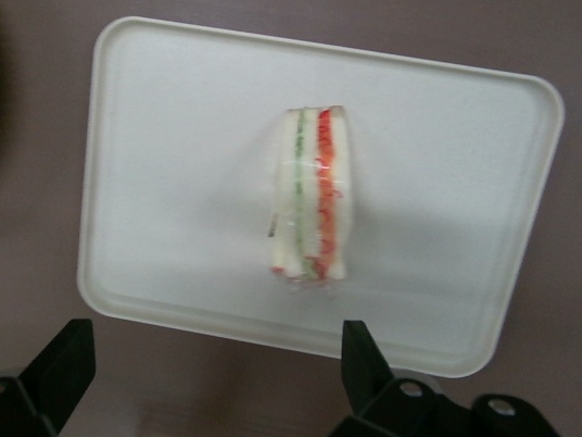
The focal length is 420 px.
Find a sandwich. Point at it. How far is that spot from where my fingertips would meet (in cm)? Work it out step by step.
Where the fingertips would meet: at (221, 325), depth ≈ 16.3 cm
Sandwich: at (310, 197), depth ≈ 33.9 cm
Ahead = object depth - fingertip depth = 33.9 - 16.3 = 17.6 cm
Right of the fingertips ≈ 5.8 cm
Down from the fingertips ≈ -4.7 cm
Distance = √(ahead² + right² + down²) = √(17.6² + 5.8² + (-4.7)²) = 19.1 cm
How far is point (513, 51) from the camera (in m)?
0.326
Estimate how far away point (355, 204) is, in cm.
36.0
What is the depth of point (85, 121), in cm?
36.7
